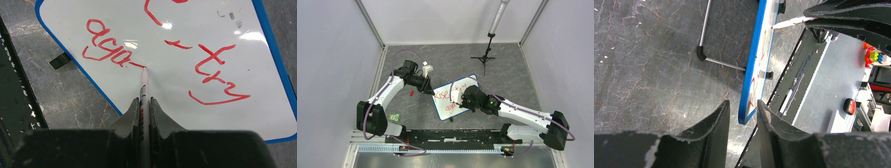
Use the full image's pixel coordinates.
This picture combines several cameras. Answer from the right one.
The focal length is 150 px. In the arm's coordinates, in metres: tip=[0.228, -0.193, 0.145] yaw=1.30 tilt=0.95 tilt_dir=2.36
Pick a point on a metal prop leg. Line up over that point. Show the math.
Metal prop leg: pixel (703, 31)
Going straight down, the gripper lands at: (743, 103)
Error right in the picture ≈ 0.011 m, after correcting for the viewing angle (in raw pixels, the point is left of the landing spot)
Error up in the picture ≈ 0.099 m
Picture right, in the arm's axes = (cos(yaw), sin(yaw)) = (cos(1.30), sin(1.30)) = (0.267, 0.964)
Picture up, in the arm's axes = (-sin(yaw), cos(yaw)) = (-0.964, 0.267)
Move = error right × picture right + error up × picture up = 0.011 × (0.267, 0.964) + 0.099 × (-0.964, 0.267) = (-0.092, 0.037) m
Target = tip + move = (0.228, -0.193) + (-0.092, 0.037) = (0.136, -0.156) m
Length of the move = √((-0.092)² + 0.037²) = 0.099 m
Lined up before moving (within 0.02 m)? 0.099 ≥ 0.02, so no
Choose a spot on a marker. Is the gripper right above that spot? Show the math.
Marker: pixel (790, 22)
Going straight down, the gripper lands at: (743, 103)
Error right in the picture ≈ 0.108 m
Error up in the picture ≈ 0.102 m
Picture right, in the arm's axes = (cos(yaw), sin(yaw)) = (cos(1.30), sin(1.30)) = (0.267, 0.964)
Picture up, in the arm's axes = (-sin(yaw), cos(yaw)) = (-0.964, 0.267)
Move = error right × picture right + error up × picture up = 0.108 × (0.267, 0.964) + 0.102 × (-0.964, 0.267) = (-0.069, 0.131) m
Target = tip + move = (0.228, -0.193) + (-0.069, 0.131) = (0.159, -0.062) m
Length of the move = √((-0.069)² + 0.131²) = 0.148 m
Lined up (within 0.02 m)? 0.148 ≥ 0.02, so no
